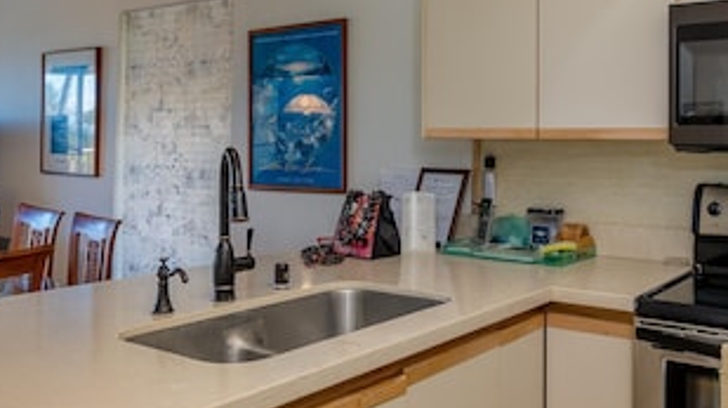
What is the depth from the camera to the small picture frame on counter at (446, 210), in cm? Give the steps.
Edges: (440, 167), (440, 245)
Real size across the line of sight ≈ 29.4 cm
Size in pixels = 245 - 167 = 78 px
Focal length ≈ 730 px
Depth = focal length · real size / size in pixels = 730 · 29.4 / 78 = 275.2 cm
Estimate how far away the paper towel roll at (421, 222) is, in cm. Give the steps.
Edges: (418, 191), (418, 254)
Real size across the line of sight ≈ 22.4 cm
Size in pixels = 254 - 191 = 63 px
Depth = focal length · real size / size in pixels = 730 · 22.4 / 63 = 259.6 cm
